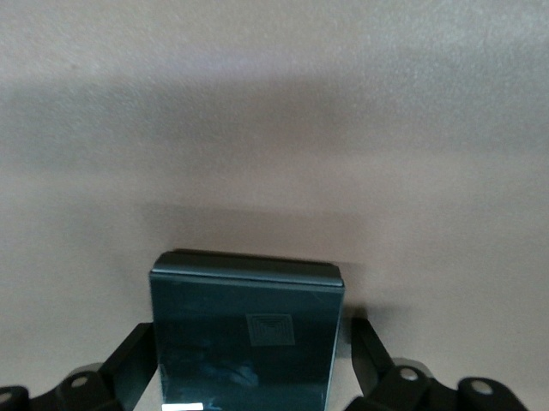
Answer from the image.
I want to know how far the phone @ (x=247, y=339) is from the camera.
Answer: 12.7 centimetres
Is point (x=127, y=322) in excess of 10 centimetres from the lens?
Answer: yes
Tell me the distance from the viewpoint to point (x=42, y=186).
Answer: 13.1 centimetres
